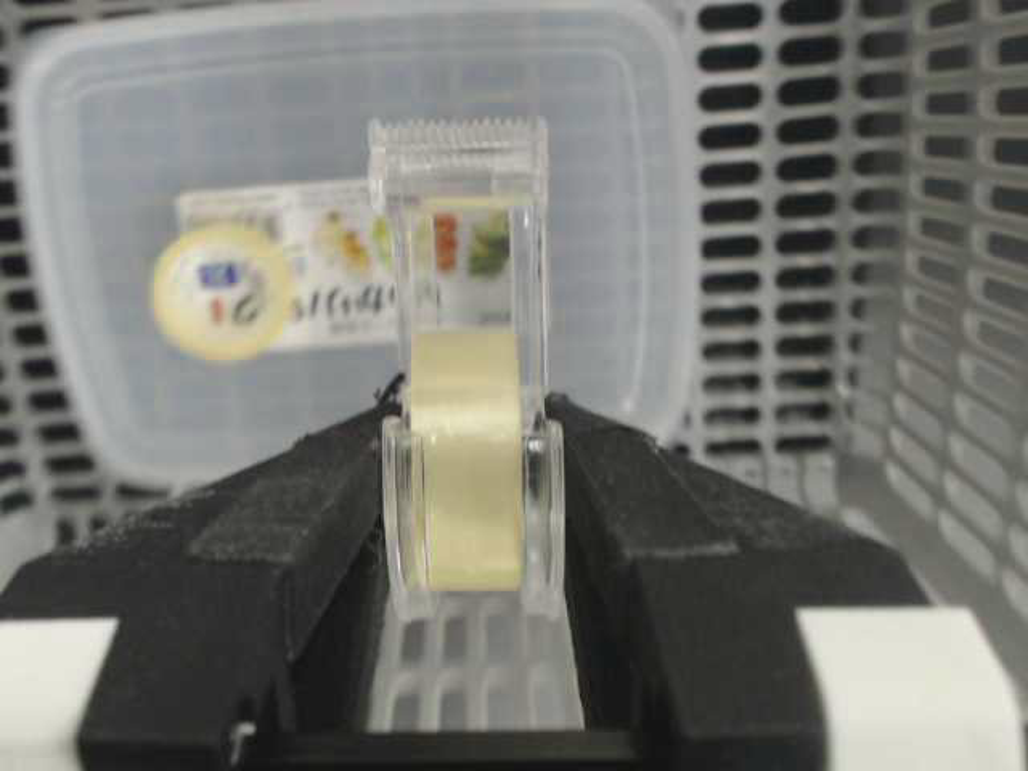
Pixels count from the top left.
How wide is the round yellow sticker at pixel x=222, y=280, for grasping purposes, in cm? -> 4.2
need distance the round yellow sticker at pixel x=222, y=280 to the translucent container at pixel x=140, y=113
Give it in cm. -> 5.7
